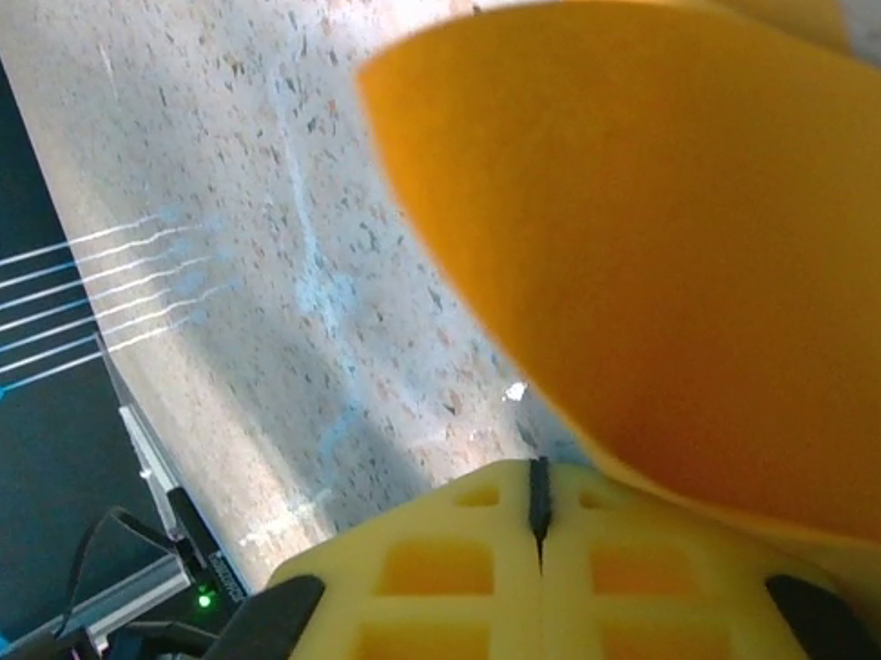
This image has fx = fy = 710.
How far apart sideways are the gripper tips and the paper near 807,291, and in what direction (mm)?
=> right 20
